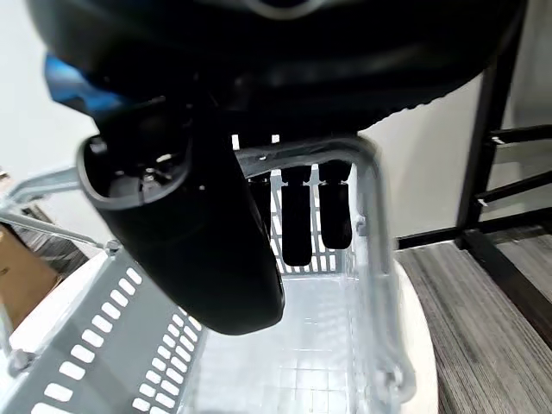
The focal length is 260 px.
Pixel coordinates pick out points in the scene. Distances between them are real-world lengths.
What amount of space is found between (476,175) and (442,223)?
175 mm

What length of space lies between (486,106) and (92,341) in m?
0.82

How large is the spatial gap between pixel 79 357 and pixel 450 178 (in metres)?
0.86

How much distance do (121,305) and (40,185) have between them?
0.469ft

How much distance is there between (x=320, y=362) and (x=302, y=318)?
74 mm

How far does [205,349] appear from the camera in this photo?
15.65 inches

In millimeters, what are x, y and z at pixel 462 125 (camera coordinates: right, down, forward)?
(466, -225, 647)

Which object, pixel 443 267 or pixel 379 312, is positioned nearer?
pixel 379 312

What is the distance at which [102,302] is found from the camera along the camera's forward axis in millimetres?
265

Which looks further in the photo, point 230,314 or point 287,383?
point 287,383

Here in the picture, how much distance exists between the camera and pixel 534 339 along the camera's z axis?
611 millimetres

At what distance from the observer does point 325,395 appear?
320 millimetres

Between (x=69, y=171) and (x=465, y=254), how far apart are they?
3.469ft

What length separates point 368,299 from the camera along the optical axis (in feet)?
0.42

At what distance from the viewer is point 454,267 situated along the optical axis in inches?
33.48

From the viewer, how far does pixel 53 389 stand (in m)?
0.21

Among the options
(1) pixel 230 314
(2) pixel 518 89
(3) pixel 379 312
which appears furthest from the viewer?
(2) pixel 518 89

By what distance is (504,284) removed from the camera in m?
0.74

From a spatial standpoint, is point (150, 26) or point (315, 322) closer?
point (150, 26)

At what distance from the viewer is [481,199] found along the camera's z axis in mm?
719

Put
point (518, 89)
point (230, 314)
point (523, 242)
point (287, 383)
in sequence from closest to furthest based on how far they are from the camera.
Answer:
point (230, 314) < point (287, 383) < point (518, 89) < point (523, 242)

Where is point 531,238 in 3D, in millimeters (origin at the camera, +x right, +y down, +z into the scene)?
(825, 73, 831)

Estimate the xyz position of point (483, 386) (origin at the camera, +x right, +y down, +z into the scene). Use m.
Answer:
(0.464, 0.381, 0.574)
